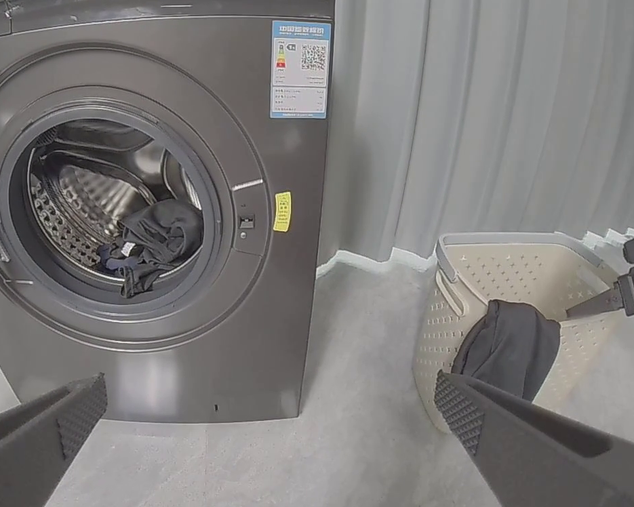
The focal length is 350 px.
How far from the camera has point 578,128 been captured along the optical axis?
118.5 centimetres

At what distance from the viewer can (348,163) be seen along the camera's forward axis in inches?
43.03

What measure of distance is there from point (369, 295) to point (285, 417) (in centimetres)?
52.7

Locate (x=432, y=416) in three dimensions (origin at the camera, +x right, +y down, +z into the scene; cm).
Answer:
(25.3, 35.3, 73.0)

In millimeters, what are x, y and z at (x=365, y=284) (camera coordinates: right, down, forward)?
(162, 103, 1184)

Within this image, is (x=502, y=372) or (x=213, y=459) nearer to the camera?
(x=502, y=372)

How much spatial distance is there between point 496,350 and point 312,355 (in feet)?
1.607

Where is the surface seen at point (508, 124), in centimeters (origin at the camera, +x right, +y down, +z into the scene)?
(69.2, -43.4, 113.5)

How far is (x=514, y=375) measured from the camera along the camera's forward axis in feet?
1.658

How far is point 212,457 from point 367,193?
88.3 cm

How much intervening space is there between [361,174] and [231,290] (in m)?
0.754

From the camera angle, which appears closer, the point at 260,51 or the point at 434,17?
the point at 260,51

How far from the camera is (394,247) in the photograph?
1323 mm

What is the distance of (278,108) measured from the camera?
0.382 m

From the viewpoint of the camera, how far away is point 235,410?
26.02 inches

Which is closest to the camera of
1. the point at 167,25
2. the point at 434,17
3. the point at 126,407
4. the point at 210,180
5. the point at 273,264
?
the point at 167,25

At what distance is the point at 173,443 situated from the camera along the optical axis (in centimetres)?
63.0

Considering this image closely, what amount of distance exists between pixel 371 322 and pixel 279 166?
2.317 ft

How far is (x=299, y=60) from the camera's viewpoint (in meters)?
0.358

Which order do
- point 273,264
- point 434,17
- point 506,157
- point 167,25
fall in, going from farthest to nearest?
1. point 506,157
2. point 434,17
3. point 273,264
4. point 167,25

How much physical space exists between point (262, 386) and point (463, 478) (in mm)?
440

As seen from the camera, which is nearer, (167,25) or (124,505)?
(167,25)

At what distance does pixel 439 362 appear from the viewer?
0.692 metres
